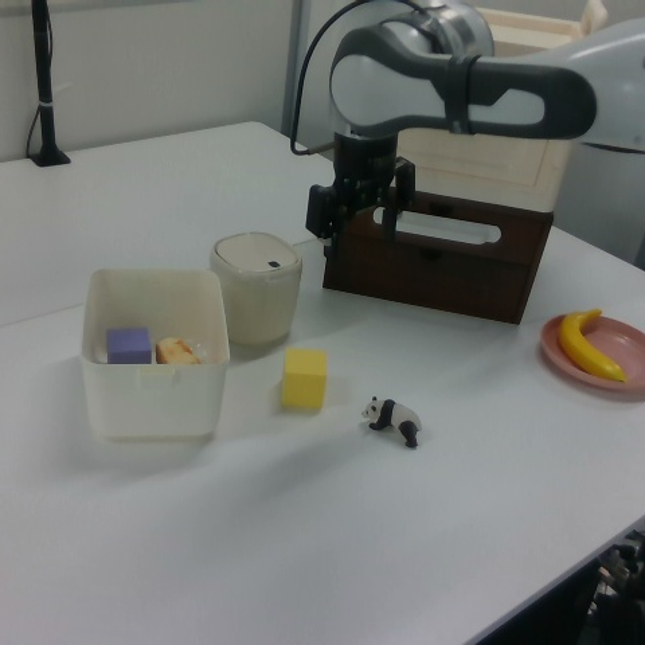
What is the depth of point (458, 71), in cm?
68.9
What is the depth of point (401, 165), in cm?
100.2
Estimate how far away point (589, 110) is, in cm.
64.6
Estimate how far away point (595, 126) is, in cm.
65.5
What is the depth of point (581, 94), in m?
0.639
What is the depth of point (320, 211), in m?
0.959
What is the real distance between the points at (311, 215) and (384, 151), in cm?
11.8
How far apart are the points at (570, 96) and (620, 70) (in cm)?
4.0
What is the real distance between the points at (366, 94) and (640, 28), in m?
0.230
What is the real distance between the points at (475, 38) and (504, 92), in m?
0.143
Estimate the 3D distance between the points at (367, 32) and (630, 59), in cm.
22.8
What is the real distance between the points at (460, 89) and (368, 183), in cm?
28.8
